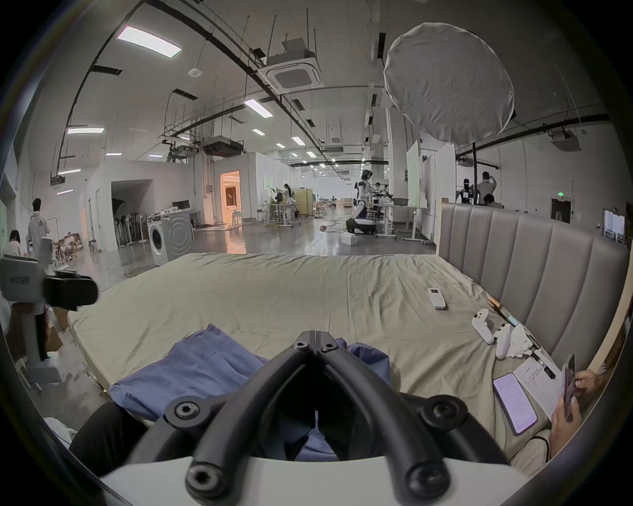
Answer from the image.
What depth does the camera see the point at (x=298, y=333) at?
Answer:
48.4 centimeters
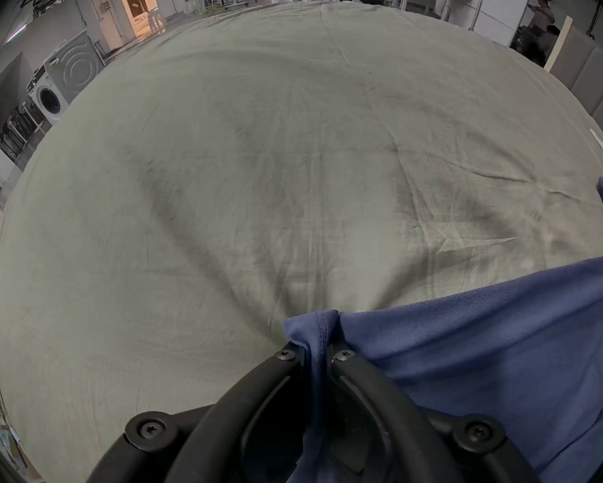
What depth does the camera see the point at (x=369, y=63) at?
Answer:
21.9 centimeters
